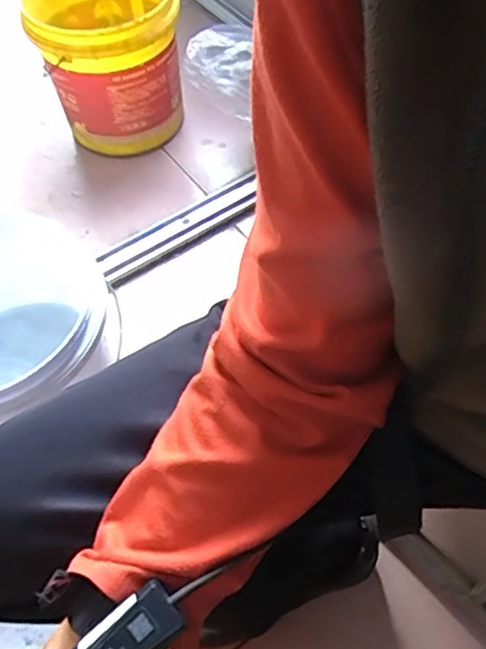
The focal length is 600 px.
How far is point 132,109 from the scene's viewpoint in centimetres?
106.6

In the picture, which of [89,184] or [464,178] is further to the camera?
[89,184]

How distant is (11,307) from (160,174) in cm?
41.9

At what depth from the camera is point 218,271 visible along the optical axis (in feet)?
3.436

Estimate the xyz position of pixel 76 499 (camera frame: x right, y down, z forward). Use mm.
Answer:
(-109, 114, 399)

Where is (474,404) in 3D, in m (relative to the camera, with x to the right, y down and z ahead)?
(0.114, 0.039, 0.292)

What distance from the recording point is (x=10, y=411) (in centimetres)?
62.5

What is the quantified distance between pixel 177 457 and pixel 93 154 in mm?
950

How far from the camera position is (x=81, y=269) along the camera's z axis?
3.103 ft

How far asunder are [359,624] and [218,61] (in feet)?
2.825

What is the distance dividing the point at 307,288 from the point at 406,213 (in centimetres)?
7.9

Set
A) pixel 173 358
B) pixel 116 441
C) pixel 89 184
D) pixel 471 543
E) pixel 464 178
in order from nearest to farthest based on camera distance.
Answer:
pixel 464 178 → pixel 116 441 → pixel 173 358 → pixel 471 543 → pixel 89 184

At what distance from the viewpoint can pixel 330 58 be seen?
0.217 metres

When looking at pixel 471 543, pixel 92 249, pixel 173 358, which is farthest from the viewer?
pixel 92 249

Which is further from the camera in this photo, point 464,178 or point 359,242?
point 359,242

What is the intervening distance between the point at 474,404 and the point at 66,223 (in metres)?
0.901

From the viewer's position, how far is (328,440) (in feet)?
1.155

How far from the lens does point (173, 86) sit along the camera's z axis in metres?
1.114

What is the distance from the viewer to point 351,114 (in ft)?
0.745

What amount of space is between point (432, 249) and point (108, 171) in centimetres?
102.4

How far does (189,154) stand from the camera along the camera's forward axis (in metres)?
1.149

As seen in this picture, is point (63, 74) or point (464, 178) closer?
point (464, 178)

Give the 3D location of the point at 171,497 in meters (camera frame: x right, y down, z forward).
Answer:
(-0.042, 0.101, 0.355)
